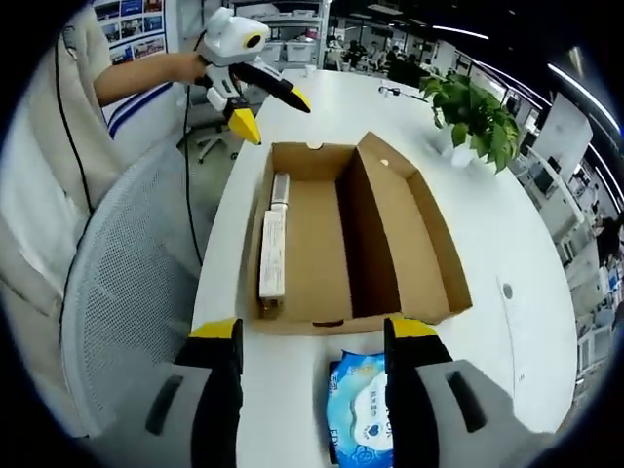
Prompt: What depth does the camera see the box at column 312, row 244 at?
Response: 32.0 centimeters.

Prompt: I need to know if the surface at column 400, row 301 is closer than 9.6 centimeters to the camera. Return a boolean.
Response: False

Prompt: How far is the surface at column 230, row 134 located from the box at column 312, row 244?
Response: 202.0 centimeters.

